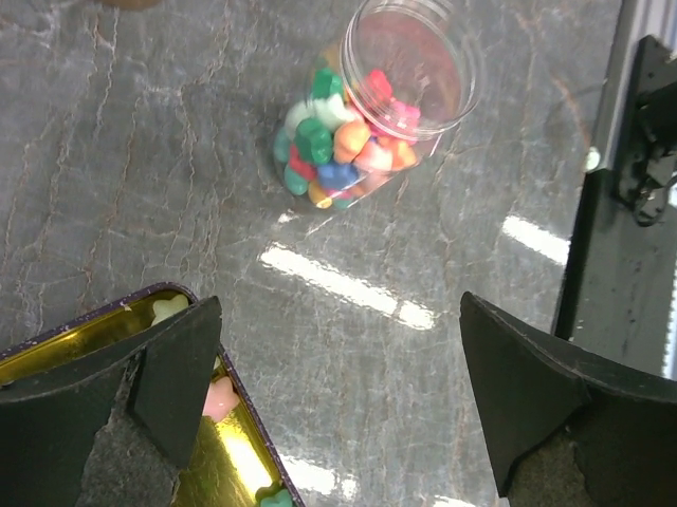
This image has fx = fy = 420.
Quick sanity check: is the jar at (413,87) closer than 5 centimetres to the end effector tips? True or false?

false

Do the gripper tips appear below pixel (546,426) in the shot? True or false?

false

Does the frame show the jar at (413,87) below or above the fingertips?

above

